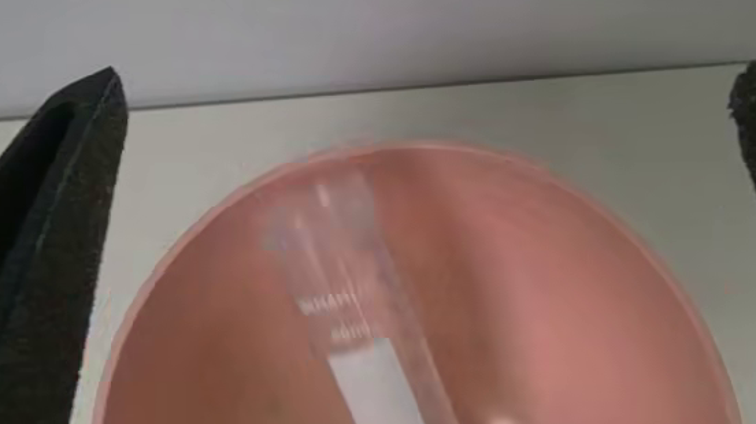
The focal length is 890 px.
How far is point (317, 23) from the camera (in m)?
0.295
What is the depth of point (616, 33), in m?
0.316
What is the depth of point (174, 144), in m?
0.329
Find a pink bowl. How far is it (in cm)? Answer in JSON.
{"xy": [595, 349], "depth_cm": 24.1}
